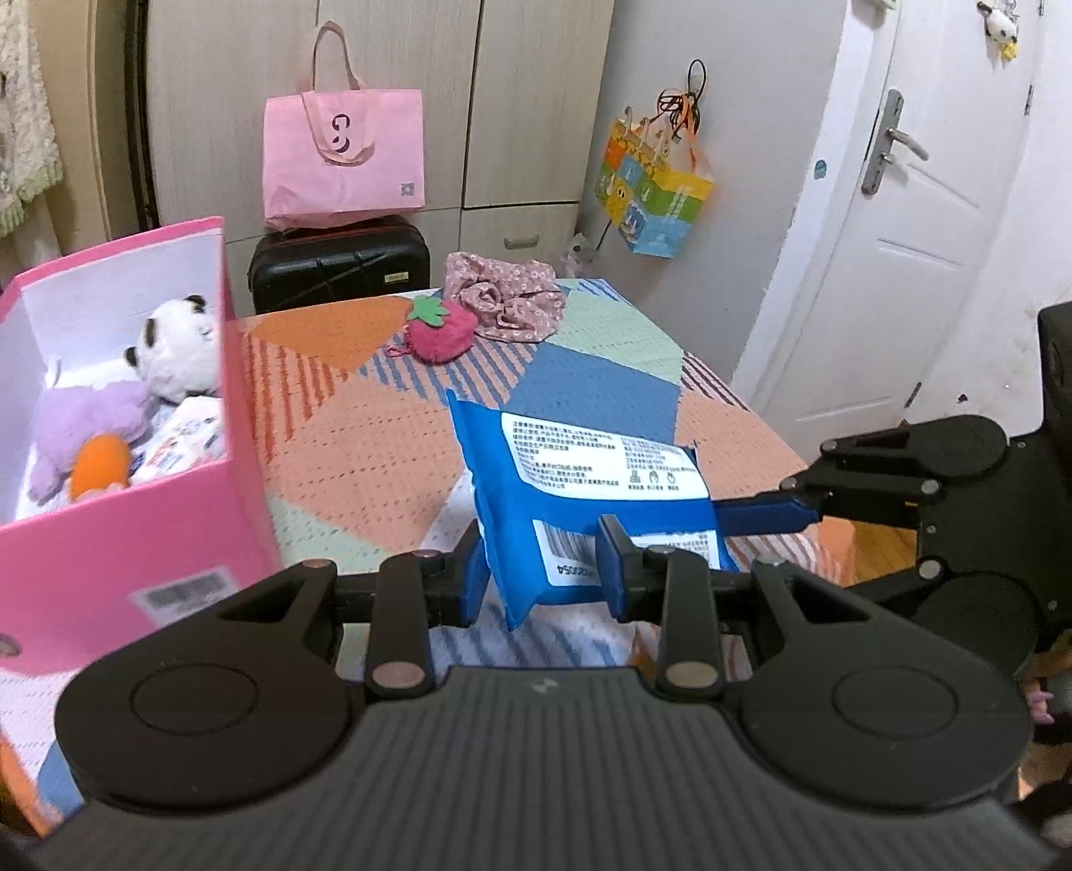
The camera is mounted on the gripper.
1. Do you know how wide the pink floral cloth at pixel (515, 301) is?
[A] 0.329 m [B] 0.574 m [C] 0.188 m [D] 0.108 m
D
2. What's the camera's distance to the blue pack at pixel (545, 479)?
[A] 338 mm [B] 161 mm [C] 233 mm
B
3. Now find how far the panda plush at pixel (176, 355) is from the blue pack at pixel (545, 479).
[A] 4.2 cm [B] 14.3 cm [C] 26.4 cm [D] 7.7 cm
C
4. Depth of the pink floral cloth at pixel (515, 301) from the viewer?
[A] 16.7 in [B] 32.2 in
A
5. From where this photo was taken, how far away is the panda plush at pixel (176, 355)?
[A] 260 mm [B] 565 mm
A
